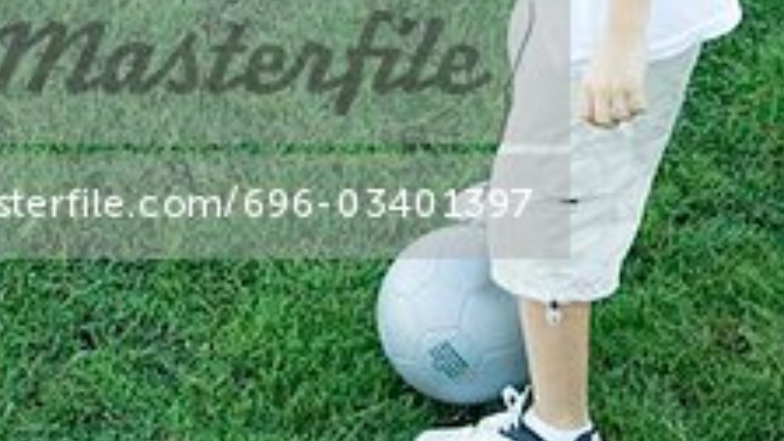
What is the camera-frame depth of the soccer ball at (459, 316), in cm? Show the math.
Edge pixels: (454, 225), (454, 408)
Actual span across the line of sight ~ 29.7 cm
Apparent span = 408 - 225 = 183 px
Focal length ~ 2810 px
Depth = focal length * actual span / apparent span = 2810 * 29.7 / 183 = 456.0 cm
